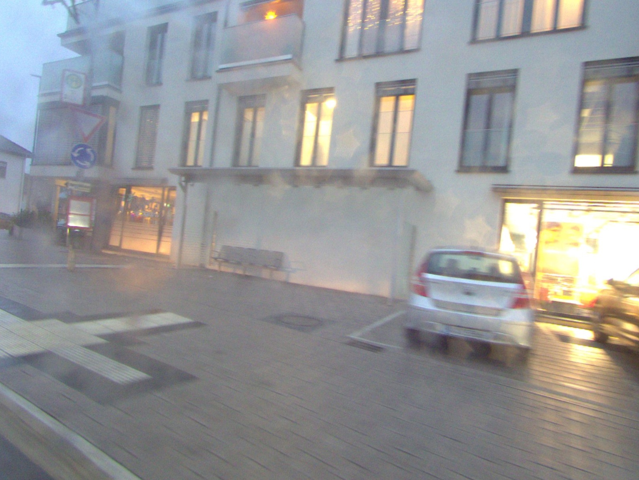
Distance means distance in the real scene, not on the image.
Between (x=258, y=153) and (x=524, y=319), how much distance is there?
10.0m

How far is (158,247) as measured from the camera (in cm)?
1524

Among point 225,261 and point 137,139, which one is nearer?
point 225,261

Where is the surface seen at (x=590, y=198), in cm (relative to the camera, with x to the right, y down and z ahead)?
(604, -88, 874)

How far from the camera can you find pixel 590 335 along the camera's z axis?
7.87 metres

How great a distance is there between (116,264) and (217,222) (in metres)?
3.44

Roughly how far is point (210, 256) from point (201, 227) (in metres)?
1.21

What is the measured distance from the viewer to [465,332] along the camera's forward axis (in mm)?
5056

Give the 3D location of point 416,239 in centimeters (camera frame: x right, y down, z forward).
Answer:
(259, -2, 1045)

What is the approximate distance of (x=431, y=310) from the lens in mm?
5296

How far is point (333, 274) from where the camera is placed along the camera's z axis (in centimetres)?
1152

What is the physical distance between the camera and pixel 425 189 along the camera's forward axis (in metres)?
10.4

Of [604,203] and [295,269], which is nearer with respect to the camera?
[604,203]

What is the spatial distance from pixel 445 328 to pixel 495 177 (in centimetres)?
586

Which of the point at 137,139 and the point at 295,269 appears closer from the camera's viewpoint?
the point at 295,269

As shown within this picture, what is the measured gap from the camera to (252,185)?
13042mm

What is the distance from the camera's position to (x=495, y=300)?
5062 mm

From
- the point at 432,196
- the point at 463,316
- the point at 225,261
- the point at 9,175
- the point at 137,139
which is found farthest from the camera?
the point at 9,175

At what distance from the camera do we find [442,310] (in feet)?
17.2

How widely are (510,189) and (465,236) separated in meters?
1.48

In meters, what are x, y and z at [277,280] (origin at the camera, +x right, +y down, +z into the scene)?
(-1.33, 1.23, 12.40)

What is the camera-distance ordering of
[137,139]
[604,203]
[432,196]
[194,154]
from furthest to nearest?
[137,139] → [194,154] → [432,196] → [604,203]

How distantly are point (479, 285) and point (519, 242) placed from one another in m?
5.18
